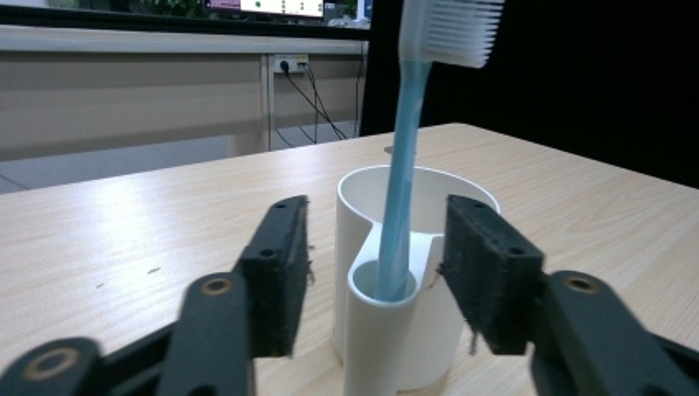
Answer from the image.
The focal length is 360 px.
[request] Need depth of the toothbrush near x=403, y=165 from the camera. In millimetres, please.
[reply] 75 mm.
[request] What is the distance between the camera and the cup near x=427, y=329? In millimetres, please.
[reply] 159 mm.
[request] Which is the far one, the spot at pixel x=190, y=256 or the spot at pixel x=302, y=38?
[reply] The spot at pixel x=302, y=38.
[request] The spot at pixel x=294, y=50 or the spot at pixel x=432, y=337, which one's closer?
[reply] The spot at pixel x=432, y=337.
[request] Find the distance between the spot at pixel x=337, y=169 and the camera. In millimetres, please.
[reply] 457 mm.
[request] Give me the depth of the spot at pixel x=652, y=248. In millimetres, please.
[reply] 328 mm.
